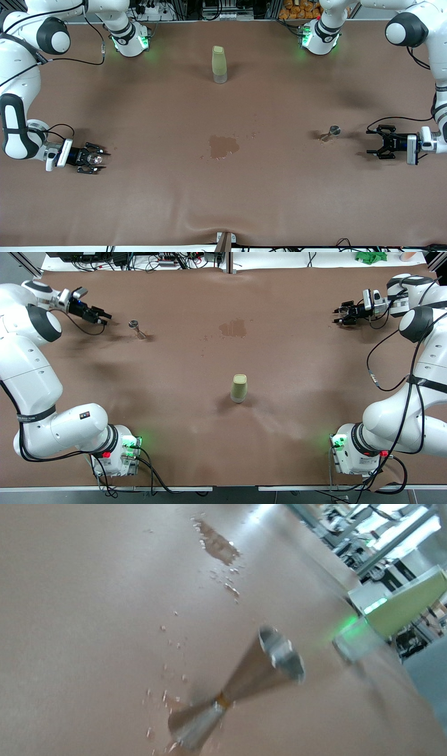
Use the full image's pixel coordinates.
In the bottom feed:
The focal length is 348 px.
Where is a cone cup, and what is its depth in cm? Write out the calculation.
Pixel: (240, 690)
Edge pixels: (183, 748), (292, 643)
Size in pixels = sqrt((292 - 183)^2 + (748 - 643)^2) = 151 px
True size ≈ 12.7 cm
Depth = focal length * true size / size in pixels = 348 * 12.7 / 151 = 29.3 cm
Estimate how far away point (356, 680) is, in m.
0.722
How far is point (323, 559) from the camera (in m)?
1.379
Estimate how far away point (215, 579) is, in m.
0.575
